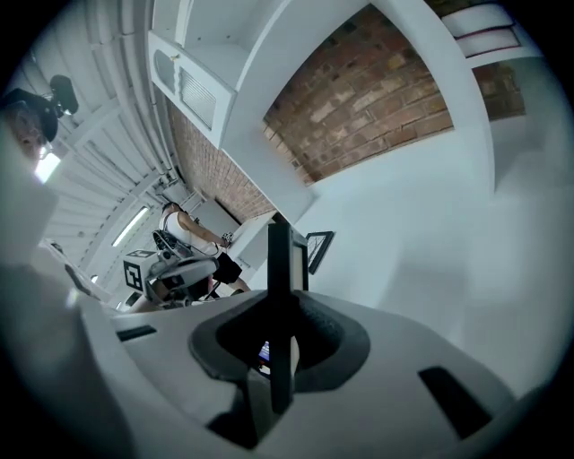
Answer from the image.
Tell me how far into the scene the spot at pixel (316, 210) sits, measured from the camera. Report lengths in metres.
0.645 metres.
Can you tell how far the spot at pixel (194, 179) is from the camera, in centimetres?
244.5 centimetres.
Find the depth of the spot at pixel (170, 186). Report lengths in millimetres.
2583 millimetres.
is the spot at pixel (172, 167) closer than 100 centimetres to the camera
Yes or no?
No.
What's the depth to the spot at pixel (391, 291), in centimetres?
18.5 centimetres.
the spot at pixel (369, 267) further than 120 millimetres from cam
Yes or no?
Yes.
